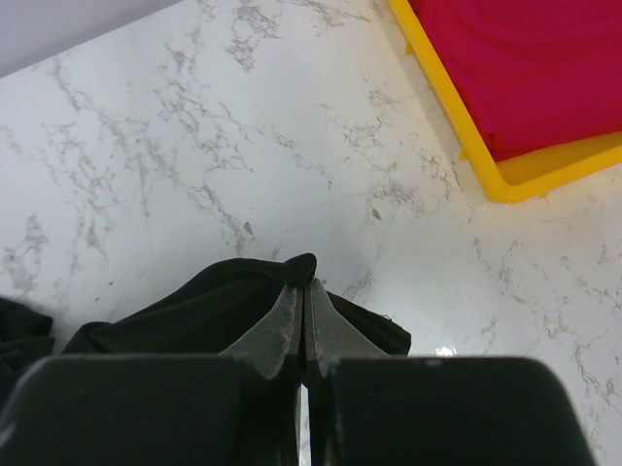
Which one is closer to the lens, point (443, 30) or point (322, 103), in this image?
Point (443, 30)
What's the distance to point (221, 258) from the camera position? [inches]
15.2 inches
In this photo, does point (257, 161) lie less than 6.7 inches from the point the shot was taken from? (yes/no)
No
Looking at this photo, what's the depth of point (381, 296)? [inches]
13.5 inches
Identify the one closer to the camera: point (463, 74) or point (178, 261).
Point (463, 74)
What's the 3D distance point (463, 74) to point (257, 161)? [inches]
8.3 inches
